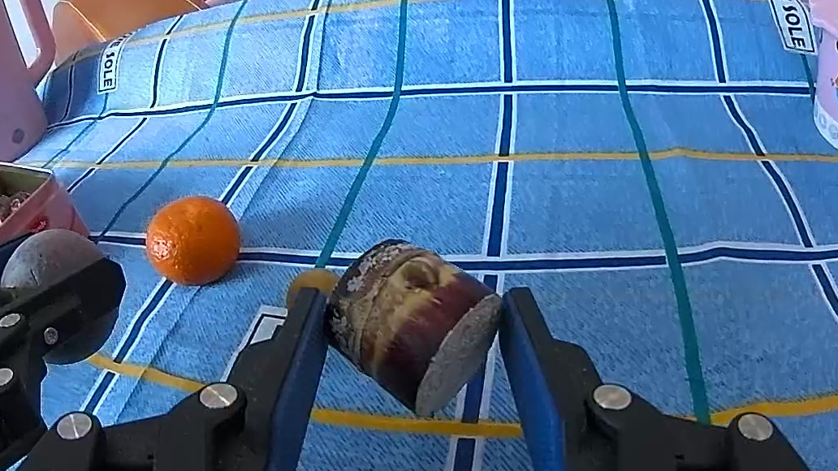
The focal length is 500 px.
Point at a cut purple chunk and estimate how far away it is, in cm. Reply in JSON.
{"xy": [404, 327], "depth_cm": 10.0}
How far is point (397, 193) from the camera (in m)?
0.26
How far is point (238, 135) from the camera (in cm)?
34.5
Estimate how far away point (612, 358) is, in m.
0.16
